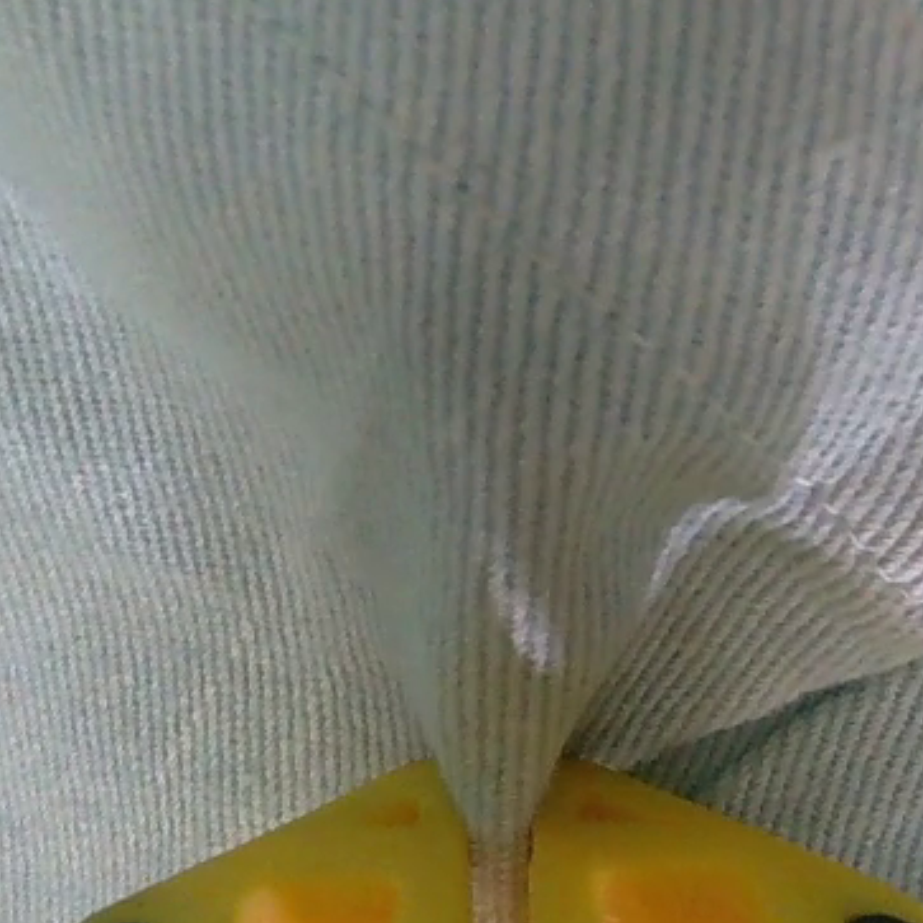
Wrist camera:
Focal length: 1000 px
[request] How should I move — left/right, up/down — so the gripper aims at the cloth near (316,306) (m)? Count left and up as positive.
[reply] 0.013, 0.050
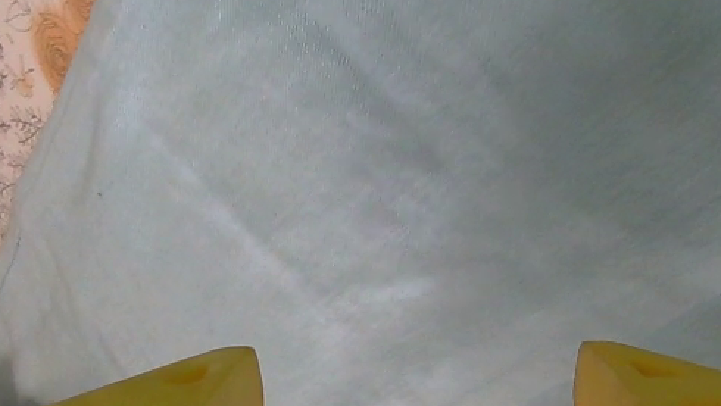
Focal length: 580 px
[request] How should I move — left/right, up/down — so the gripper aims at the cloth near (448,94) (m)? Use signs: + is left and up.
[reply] -0.010, 0.018
